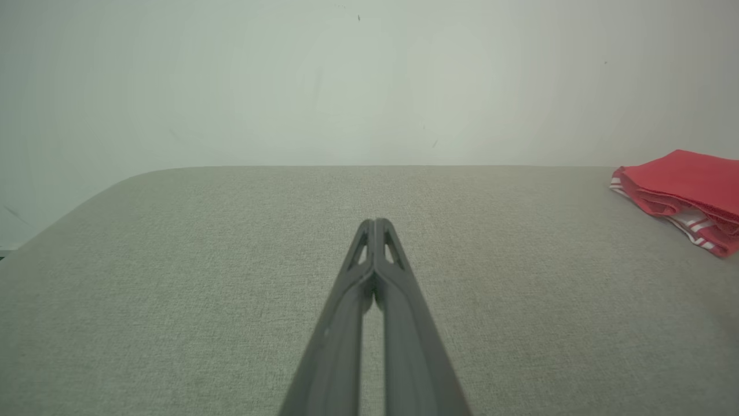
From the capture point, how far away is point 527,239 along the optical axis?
0.309 metres

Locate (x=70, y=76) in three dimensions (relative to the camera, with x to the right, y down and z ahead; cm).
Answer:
(-61.4, -27.1, 54.6)

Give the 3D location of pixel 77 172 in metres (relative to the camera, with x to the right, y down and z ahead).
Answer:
(-0.694, -0.086, 0.635)

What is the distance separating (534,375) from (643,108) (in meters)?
0.832

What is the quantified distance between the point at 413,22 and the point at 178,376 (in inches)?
25.51

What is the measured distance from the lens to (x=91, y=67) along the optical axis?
54.3 centimetres

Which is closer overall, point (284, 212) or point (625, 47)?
point (284, 212)

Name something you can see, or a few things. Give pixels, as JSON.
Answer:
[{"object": "garment", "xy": [686, 194]}]

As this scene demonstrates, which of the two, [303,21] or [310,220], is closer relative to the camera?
[310,220]

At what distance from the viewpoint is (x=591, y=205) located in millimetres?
384

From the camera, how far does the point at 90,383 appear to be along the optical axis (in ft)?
0.561

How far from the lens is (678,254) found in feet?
0.984

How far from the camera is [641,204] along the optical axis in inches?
15.27

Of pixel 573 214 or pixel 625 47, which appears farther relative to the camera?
pixel 625 47

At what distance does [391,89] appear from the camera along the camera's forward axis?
0.612 metres

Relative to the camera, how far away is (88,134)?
59.9 centimetres

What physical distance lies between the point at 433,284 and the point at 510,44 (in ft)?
1.914

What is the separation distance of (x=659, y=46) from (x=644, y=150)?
0.851ft
